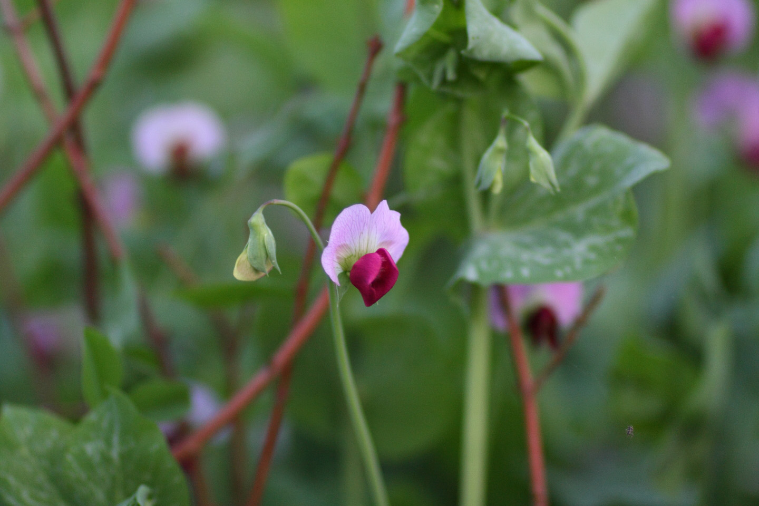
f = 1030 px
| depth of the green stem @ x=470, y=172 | 0.35 metres |
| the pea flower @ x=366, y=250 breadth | 0.03 metres |
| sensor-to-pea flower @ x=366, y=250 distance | 0.28 metres |
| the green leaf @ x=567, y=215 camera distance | 0.34 metres |
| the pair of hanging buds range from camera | 0.30 metres |
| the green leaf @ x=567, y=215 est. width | 0.04 metres |
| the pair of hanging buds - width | 0.02 metres |
